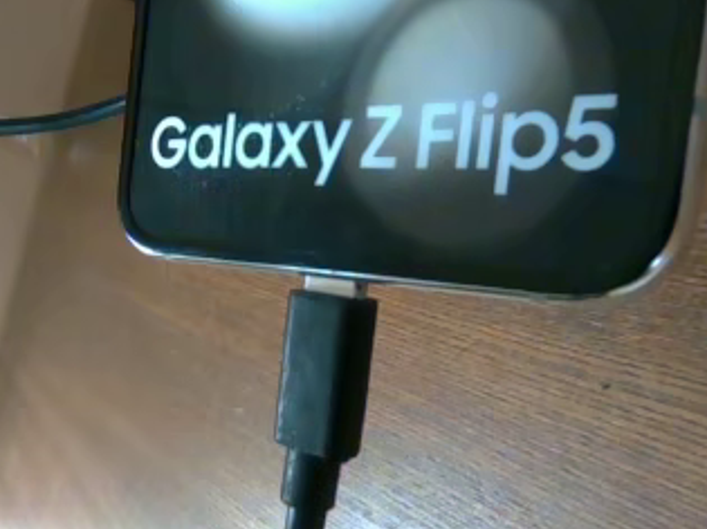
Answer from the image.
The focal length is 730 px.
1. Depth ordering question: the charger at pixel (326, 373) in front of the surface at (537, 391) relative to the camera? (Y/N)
Y
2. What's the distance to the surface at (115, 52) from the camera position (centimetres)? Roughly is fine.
62 centimetres
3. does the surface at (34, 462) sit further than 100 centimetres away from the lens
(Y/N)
N
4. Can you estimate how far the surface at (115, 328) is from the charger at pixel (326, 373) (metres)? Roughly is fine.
0.43 metres
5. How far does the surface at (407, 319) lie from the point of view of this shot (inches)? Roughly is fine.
11 inches
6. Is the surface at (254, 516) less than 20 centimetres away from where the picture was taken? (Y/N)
N
